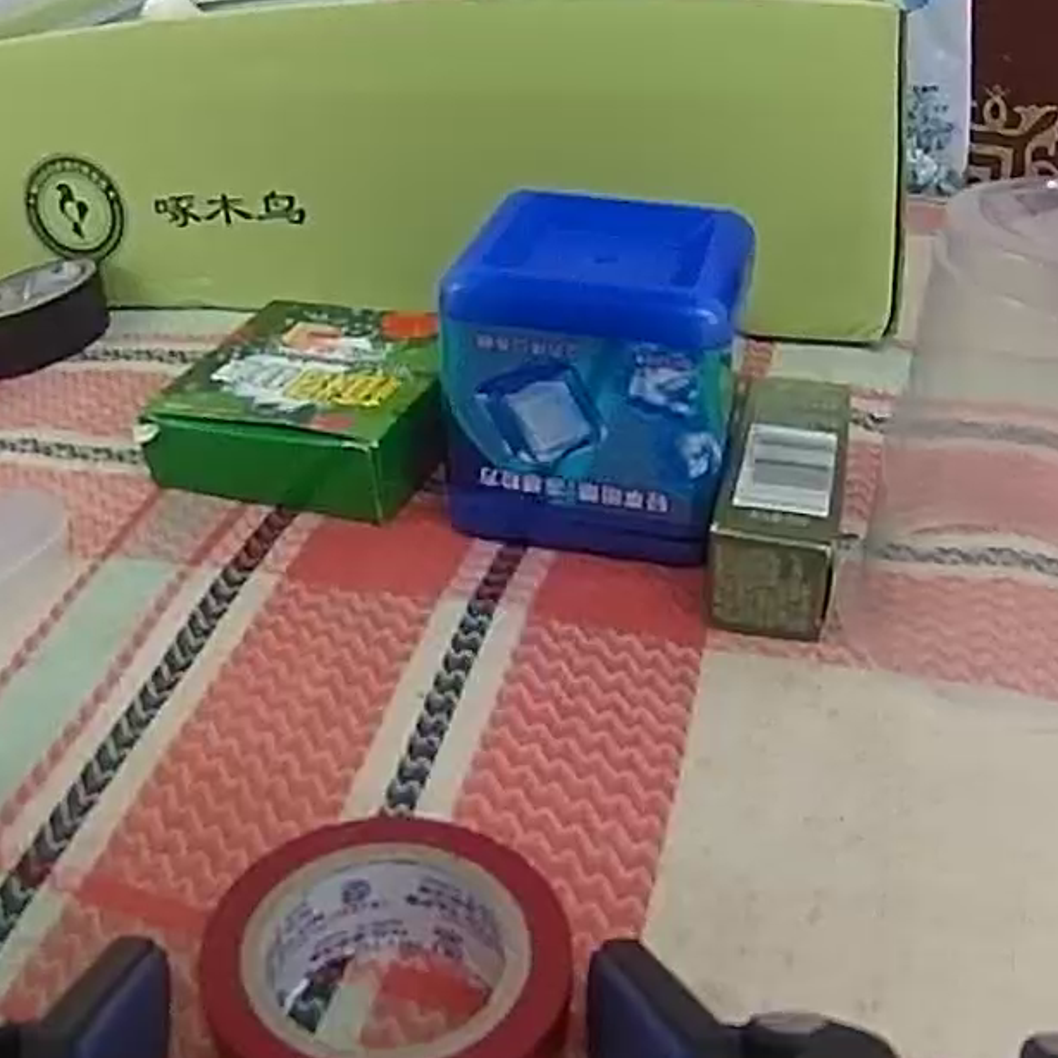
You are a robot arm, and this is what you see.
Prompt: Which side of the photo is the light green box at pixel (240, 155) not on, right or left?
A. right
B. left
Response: A. right

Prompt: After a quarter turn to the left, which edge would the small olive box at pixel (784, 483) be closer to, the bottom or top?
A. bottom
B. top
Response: B. top

